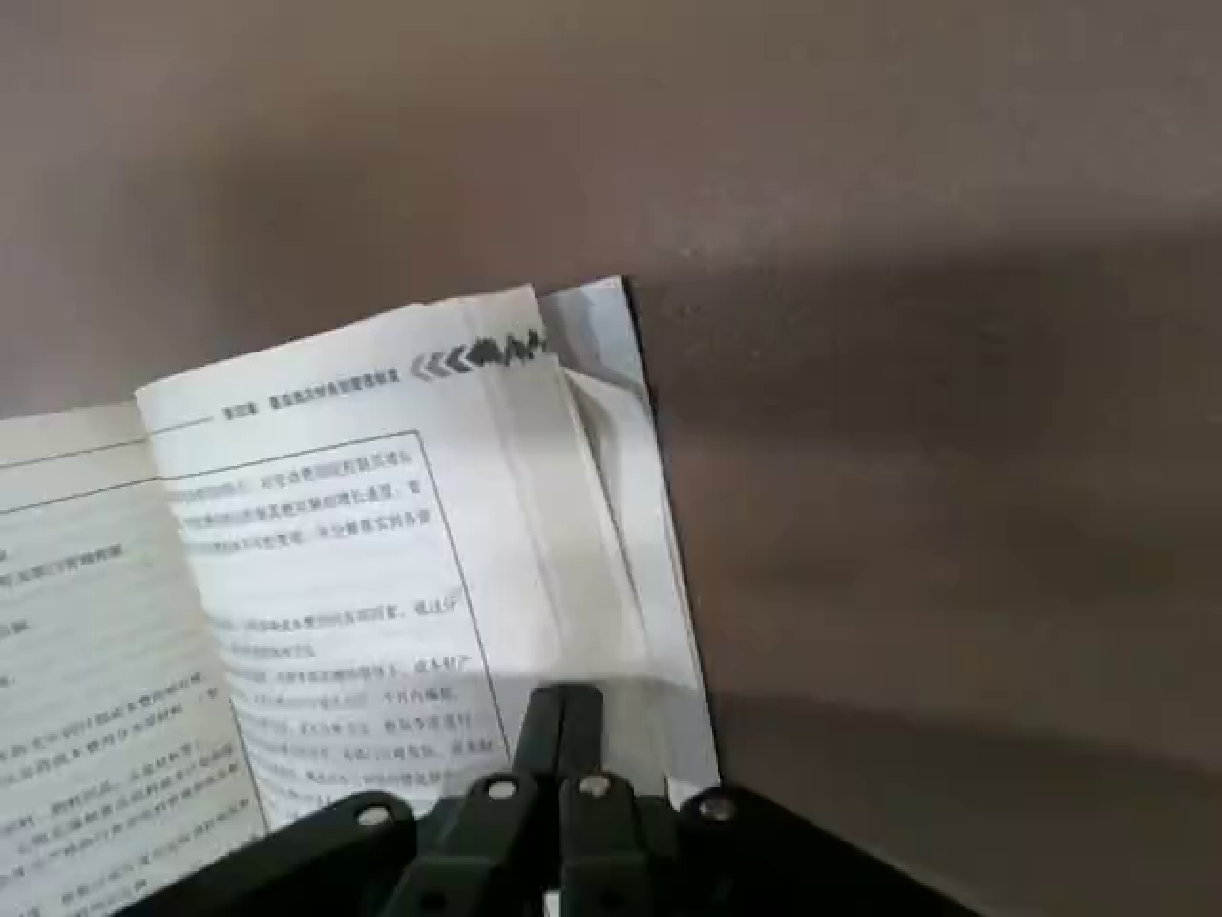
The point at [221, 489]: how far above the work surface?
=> 38mm
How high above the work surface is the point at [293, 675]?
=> 37mm
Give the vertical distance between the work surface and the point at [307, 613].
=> 34mm
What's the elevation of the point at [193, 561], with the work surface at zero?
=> 40mm
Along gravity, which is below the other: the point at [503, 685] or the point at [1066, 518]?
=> the point at [1066, 518]
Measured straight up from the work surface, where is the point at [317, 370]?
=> 31mm
